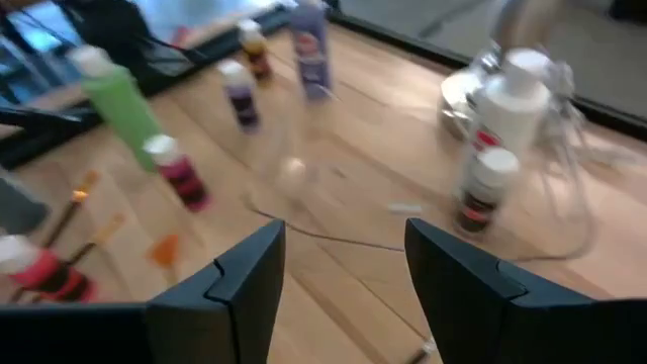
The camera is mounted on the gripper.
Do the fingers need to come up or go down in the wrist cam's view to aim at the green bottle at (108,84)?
Up
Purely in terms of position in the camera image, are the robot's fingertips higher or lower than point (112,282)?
Higher
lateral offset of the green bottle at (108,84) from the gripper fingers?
24.3 cm left
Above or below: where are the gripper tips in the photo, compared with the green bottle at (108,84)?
Below
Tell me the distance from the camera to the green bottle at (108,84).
35.5 cm
